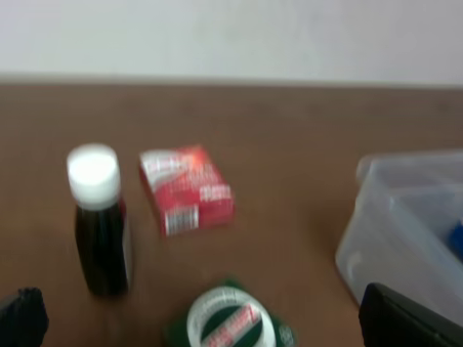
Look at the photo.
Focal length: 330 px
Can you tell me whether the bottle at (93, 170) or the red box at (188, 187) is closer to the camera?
The bottle is closest.

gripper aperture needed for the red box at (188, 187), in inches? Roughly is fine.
roughly 3 in

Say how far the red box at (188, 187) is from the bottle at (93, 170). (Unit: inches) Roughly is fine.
Straight line: 5 in.

